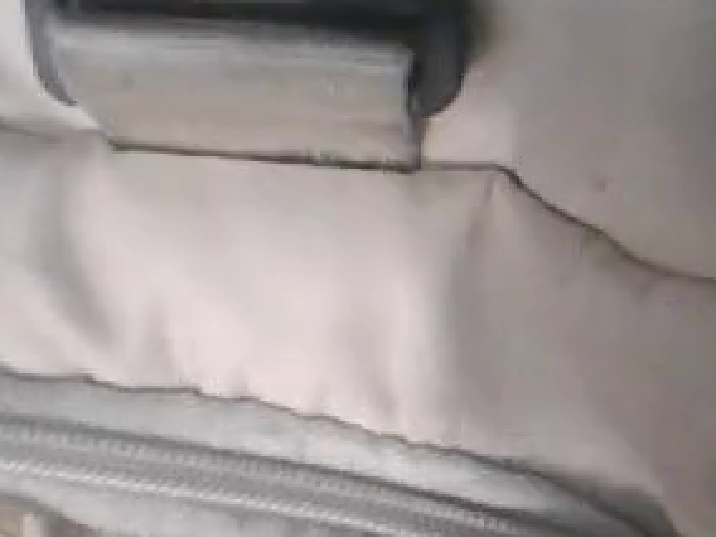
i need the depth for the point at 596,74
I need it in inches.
About 5.3 inches

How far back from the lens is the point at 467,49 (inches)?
About 5.1 inches

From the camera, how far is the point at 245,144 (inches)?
About 5.6 inches

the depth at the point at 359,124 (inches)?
About 5.3 inches

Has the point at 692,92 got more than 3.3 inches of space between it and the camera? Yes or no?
Yes

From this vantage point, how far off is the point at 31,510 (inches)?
About 6.0 inches

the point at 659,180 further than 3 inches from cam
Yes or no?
Yes

